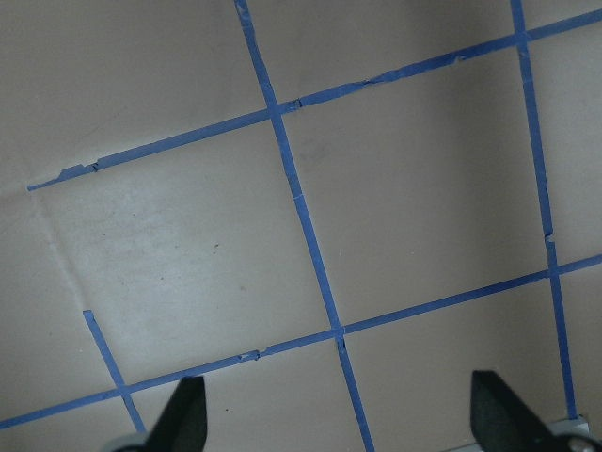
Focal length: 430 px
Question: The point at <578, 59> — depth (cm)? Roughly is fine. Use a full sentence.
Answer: Seen from the camera, the point at <578, 59> lies at a depth of 41 cm.

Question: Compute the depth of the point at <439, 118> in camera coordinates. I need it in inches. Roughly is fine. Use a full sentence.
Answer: The estimated depth of the point at <439, 118> from the camera is 16 in.

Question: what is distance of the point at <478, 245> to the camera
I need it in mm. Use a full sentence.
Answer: The point at <478, 245> lies at roughly 453 mm from the camera.

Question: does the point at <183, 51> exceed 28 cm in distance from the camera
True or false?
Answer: true

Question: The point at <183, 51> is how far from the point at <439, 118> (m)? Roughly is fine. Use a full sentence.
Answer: The straight-line distance between the point at <439, 118> and the point at <183, 51> is 0.25 m.

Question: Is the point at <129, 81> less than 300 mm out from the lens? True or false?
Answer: false

